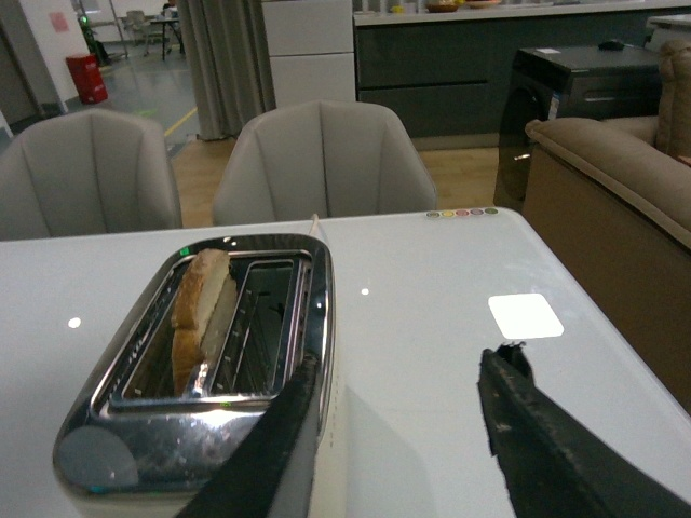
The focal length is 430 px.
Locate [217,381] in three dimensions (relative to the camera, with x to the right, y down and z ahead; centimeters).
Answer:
(-8.0, 7.3, 26.6)

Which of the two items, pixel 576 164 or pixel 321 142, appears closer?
pixel 321 142

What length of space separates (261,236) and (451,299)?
31.5 centimetres

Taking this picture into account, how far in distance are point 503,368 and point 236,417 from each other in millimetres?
183

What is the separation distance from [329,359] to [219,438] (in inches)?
3.15

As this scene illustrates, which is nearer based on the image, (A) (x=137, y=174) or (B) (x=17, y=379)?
(B) (x=17, y=379)

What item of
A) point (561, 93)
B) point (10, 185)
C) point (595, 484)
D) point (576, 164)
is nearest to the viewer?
point (595, 484)

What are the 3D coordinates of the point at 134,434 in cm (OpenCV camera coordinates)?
(-11.3, 9.1, 22.7)

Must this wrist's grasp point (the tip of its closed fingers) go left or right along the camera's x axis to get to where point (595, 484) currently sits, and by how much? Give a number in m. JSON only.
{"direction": "right", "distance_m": 0.028}

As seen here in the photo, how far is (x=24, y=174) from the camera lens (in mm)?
969

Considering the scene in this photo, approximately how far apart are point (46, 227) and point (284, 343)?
1.020m

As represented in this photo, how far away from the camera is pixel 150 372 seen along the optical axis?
0.274m

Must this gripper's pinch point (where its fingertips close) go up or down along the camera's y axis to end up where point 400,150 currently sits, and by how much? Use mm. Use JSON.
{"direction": "up", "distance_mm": 270}

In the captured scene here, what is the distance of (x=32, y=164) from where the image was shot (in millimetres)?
972

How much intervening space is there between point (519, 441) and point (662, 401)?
0.490 metres

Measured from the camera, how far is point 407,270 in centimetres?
67.0

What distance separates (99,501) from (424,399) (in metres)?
0.333

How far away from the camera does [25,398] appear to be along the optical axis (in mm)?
496

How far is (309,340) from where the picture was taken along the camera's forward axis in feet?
0.926

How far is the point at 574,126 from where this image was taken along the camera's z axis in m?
1.408

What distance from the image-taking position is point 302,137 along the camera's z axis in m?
0.972

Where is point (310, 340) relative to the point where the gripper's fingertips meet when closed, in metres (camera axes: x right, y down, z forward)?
(-0.032, 0.028, 0.182)

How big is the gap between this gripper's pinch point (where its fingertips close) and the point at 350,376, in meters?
0.414

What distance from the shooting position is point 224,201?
0.883 m

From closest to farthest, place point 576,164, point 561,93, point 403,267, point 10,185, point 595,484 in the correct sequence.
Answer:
point 595,484 → point 403,267 → point 10,185 → point 576,164 → point 561,93

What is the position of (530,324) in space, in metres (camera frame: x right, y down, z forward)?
(0.239, 0.078, 0.557)

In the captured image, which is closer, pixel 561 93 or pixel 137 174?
pixel 137 174
